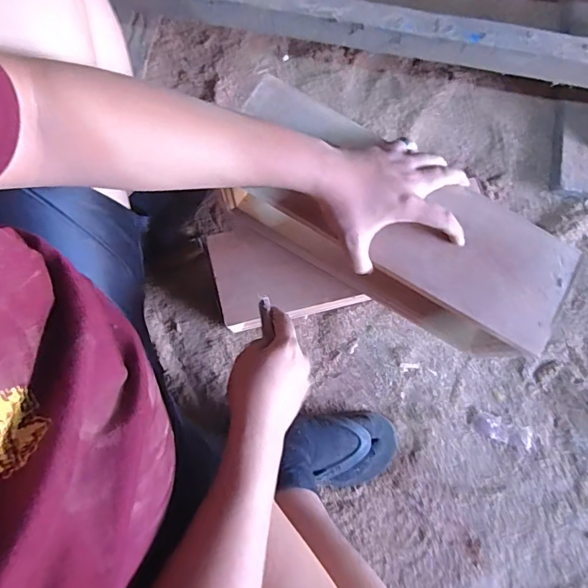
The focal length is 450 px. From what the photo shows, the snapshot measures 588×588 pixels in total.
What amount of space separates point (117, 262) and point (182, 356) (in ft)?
0.997

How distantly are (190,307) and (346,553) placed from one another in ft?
1.390

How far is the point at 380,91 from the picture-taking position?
0.777 m

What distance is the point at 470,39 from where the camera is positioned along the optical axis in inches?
22.28

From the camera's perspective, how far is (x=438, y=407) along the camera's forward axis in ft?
2.399

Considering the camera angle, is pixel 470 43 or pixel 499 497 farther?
pixel 499 497

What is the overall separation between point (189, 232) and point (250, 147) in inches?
16.53

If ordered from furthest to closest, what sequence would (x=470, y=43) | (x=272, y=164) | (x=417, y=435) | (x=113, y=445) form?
(x=417, y=435) > (x=470, y=43) > (x=272, y=164) > (x=113, y=445)

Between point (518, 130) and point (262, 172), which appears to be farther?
point (518, 130)

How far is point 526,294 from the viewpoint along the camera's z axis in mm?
455

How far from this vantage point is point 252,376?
43.6cm

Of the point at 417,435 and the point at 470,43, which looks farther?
the point at 417,435

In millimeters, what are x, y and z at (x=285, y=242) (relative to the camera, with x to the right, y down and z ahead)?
(-12, -71, 599)

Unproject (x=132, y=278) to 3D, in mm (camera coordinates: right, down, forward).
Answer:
(-173, -18, 479)

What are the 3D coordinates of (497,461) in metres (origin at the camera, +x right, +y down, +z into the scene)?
(0.326, 0.266, 0.728)

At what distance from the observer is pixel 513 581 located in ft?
2.316

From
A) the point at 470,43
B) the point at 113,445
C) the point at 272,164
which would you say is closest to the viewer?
the point at 113,445

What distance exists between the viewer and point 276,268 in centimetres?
60.3

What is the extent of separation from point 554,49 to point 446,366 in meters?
0.484

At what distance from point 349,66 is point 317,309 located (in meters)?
0.436

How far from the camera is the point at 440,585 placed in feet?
2.322

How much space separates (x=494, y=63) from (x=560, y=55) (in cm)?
7.9

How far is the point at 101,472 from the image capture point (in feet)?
0.923
